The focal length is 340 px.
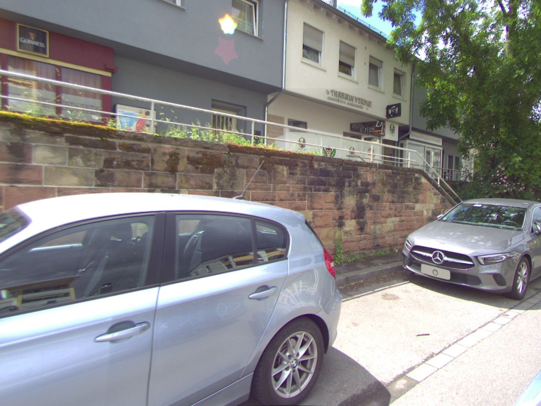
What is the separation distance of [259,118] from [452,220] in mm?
3926

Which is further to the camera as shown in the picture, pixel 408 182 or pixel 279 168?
pixel 408 182

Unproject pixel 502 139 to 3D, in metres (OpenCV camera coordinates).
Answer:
(8.13, -2.14, 11.37)

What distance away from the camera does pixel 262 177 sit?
5122 mm

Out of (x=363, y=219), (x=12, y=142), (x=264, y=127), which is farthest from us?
(x=264, y=127)

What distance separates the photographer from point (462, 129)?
13285mm

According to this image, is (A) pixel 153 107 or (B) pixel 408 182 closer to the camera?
(A) pixel 153 107

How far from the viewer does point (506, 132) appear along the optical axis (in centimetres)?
1114

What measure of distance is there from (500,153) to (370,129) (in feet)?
16.5

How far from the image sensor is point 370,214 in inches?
270

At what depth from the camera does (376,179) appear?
691 cm

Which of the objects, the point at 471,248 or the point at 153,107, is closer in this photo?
the point at 153,107

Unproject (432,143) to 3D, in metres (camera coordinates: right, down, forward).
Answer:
(9.16, -3.22, 18.47)

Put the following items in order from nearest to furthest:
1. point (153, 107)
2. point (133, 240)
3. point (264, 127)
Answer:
point (133, 240) < point (153, 107) < point (264, 127)

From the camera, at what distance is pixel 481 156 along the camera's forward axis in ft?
40.8

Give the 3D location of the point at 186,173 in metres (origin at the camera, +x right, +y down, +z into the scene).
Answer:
(-1.09, -0.37, 4.44)

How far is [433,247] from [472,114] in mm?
9785

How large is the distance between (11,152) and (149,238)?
1.64m

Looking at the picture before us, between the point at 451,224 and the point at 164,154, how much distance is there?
482 cm

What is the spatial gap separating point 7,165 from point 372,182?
5796 millimetres

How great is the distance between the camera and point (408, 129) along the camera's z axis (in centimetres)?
1735

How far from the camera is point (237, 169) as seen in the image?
16.0ft

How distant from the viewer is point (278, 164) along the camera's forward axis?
5324 mm
